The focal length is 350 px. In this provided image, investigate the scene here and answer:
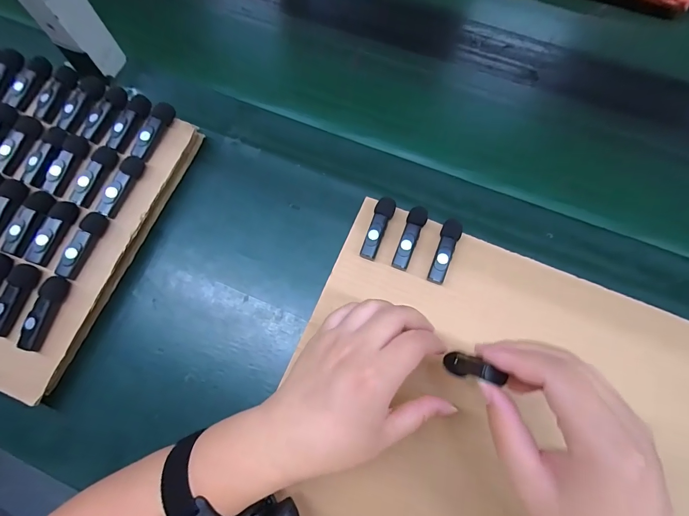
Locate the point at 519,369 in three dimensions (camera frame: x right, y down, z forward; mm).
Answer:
(96, 61, 193)

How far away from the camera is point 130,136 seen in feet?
1.171

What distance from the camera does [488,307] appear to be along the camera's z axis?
1.080 feet

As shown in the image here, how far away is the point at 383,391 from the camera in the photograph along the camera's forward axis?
8.45 inches

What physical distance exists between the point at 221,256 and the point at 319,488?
0.750ft

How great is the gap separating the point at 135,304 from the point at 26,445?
0.140 m

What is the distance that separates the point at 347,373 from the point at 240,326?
0.154 meters

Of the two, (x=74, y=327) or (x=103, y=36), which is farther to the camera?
(x=103, y=36)

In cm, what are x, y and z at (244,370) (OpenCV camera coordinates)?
(-9.3, 10.4, 32.5)

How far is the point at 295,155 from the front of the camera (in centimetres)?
38.6

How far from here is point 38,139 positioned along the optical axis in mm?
353

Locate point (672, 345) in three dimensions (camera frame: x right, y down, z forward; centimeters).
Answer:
(28.7, 7.7, 30.7)

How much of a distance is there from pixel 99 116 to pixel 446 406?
421 millimetres

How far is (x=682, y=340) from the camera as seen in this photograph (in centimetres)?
30.7

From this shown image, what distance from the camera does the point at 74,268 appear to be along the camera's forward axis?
1.052 ft

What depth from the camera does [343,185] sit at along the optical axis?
37.3cm

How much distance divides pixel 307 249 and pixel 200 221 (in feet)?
0.385

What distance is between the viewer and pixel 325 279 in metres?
0.344

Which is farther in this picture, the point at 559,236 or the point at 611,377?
the point at 559,236

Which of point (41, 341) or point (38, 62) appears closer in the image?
point (41, 341)

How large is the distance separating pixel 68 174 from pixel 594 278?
1.729ft
